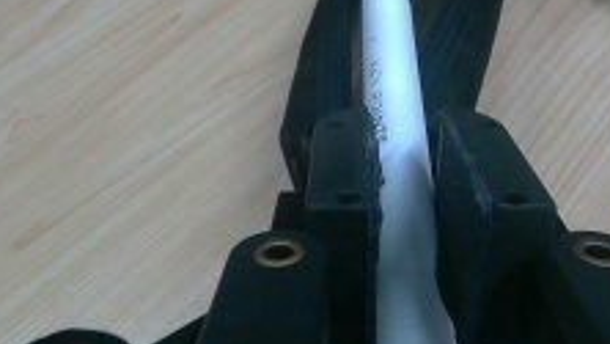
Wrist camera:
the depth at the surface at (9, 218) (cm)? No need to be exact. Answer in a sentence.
In camera coordinates, the surface at (9, 218) has a depth of 28cm.

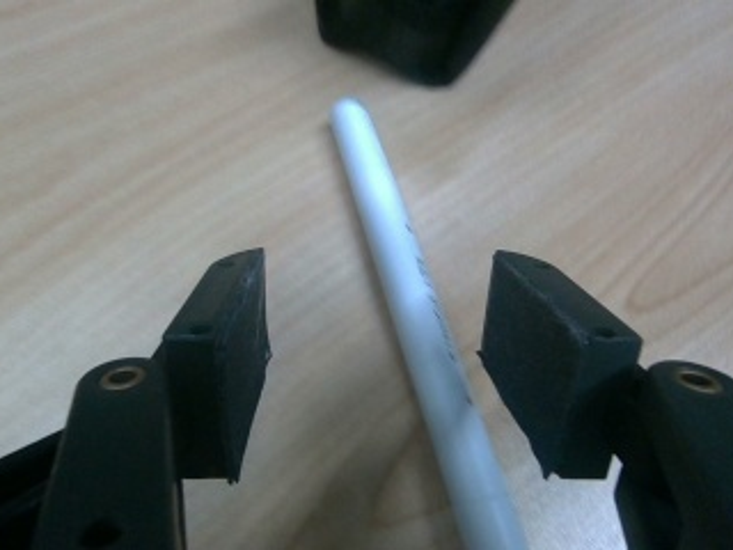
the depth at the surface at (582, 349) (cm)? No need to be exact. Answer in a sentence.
In camera coordinates, the surface at (582, 349) has a depth of 7cm.

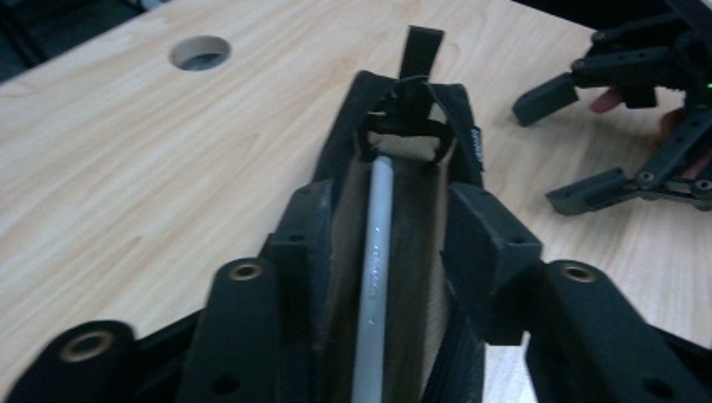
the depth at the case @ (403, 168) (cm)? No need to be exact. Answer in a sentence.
In camera coordinates, the case @ (403, 168) has a depth of 24cm.

